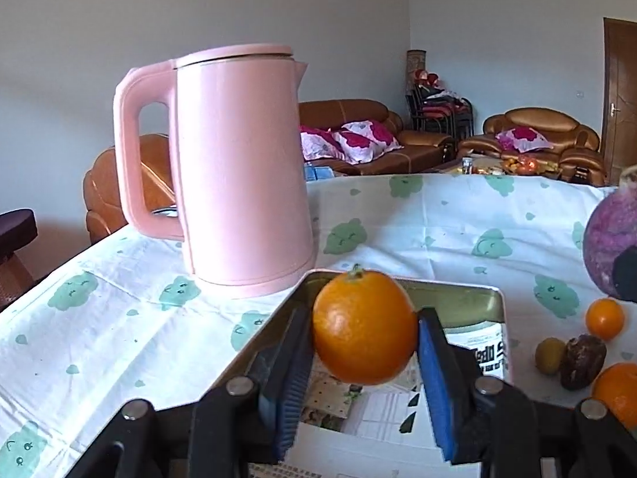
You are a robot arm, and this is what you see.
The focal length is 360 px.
> After trading the spots of the pink kettle and the dark round fruit at x=585, y=353, which way would the pink kettle have moved in the picture, left or right?
right
> By the rule that equal-sized things look smaller with distance, which of two equal-sized objects at these positions would seem largest, the pink kettle or the large orange at x=363, y=314?
the large orange
> From the camera's view, a person staring at the large orange at x=363, y=314 hears 'look at the dark round fruit at x=585, y=353'. Which way do they turn, left or right?
right
> If someone subtracted the length of the pink kettle from the length of the large orange at x=363, y=314 and got a negative number, did they make an error?
no
> Suppose the pink kettle gets the label 'larger item' and the large orange at x=363, y=314 gets 'smaller item'. Is that labeling mistaken?
no
> Viewed upside down, would the pink kettle look higher in the photo than the large orange at x=363, y=314?
no
